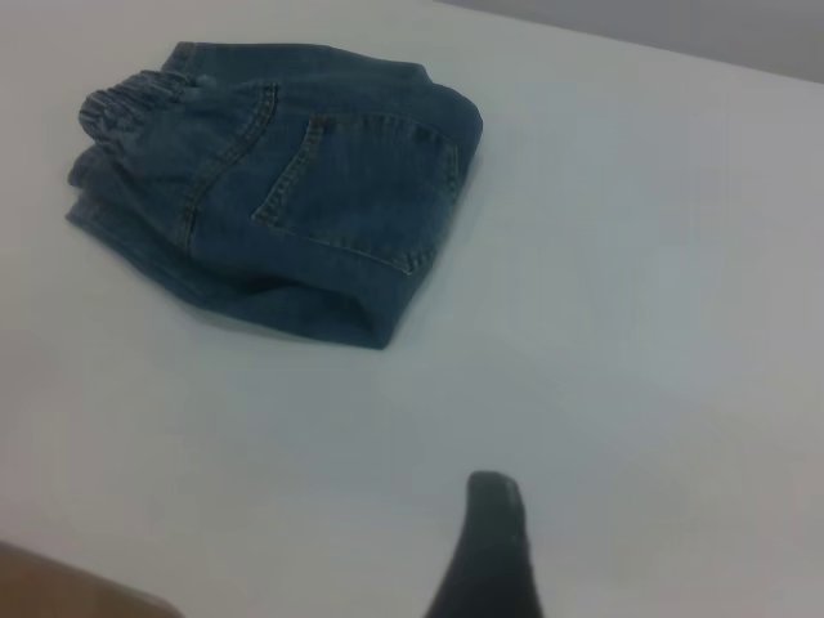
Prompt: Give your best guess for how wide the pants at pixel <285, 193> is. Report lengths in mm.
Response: My estimate is 247 mm.

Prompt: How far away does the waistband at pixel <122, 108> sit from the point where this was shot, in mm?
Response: About 509 mm.

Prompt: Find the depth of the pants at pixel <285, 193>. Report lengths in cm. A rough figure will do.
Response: Estimated at 51 cm.

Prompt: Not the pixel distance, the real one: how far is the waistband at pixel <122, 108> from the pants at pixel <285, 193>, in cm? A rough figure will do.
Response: I get 12 cm.

